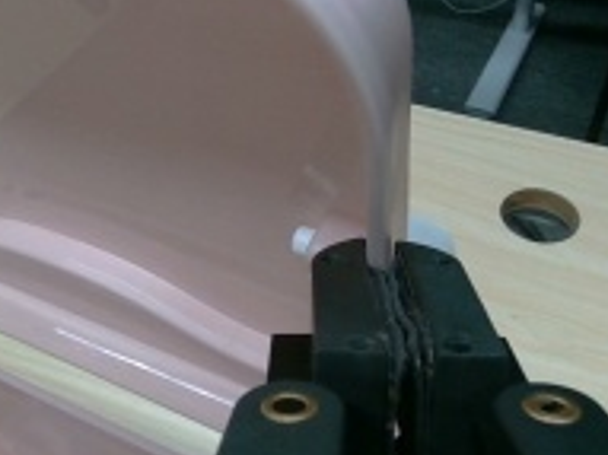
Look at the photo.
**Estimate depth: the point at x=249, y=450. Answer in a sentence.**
That's 63 millimeters.

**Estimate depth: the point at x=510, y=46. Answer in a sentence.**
That's 1638 millimeters.

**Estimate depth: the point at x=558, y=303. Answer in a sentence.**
That's 386 millimeters.

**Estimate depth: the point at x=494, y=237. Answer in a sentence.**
That's 424 millimeters.

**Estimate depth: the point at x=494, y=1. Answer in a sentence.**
That's 1868 millimeters.

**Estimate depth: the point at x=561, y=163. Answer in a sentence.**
That's 469 millimeters.

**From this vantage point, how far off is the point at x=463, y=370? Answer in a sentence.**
Its depth is about 76 millimeters.

